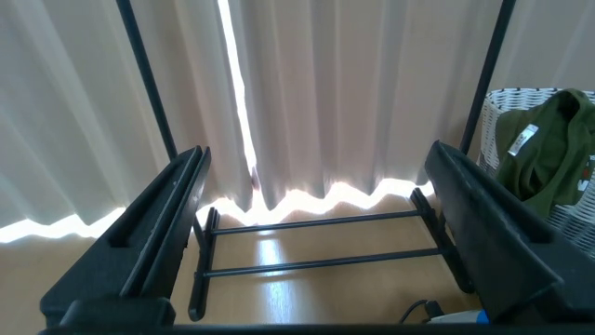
Estimate, in the real 3D scene, the distance from pixel [537, 76] to pixel [112, 33].
[1] 74.0 cm [2] 119.2 cm [3] 191.8 cm
=> 2
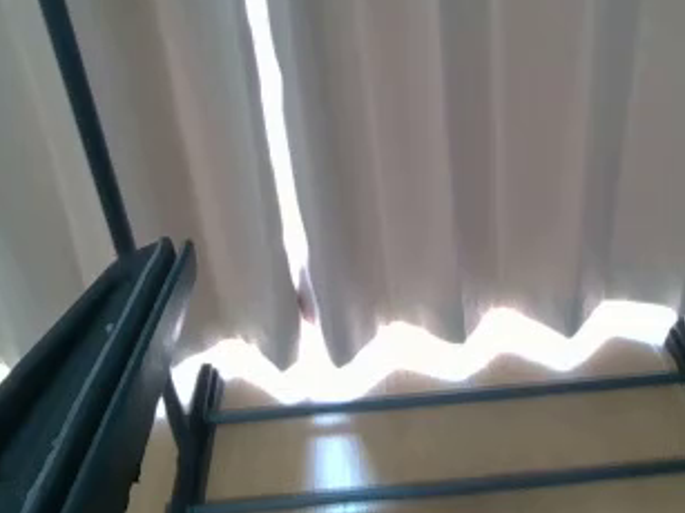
Estimate, in the real 3D scene, the distance from pixel [411, 460] to pixel [39, 76].
[1] 68.2 cm [2] 41.4 cm [3] 25.1 cm [4] 15.2 cm
=> 1
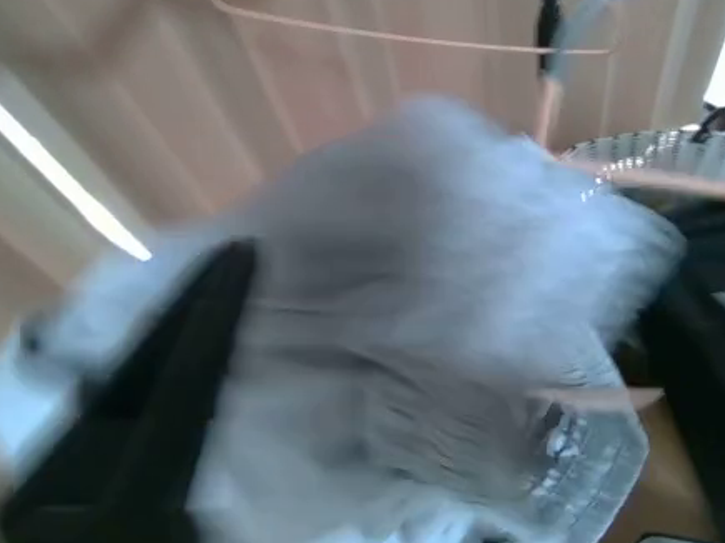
Estimate, in the real 3D scene, the distance from pixel [460, 65] to pixel [577, 55].
[1] 29.7 cm [2] 8.8 cm [3] 16.2 cm
=> 1
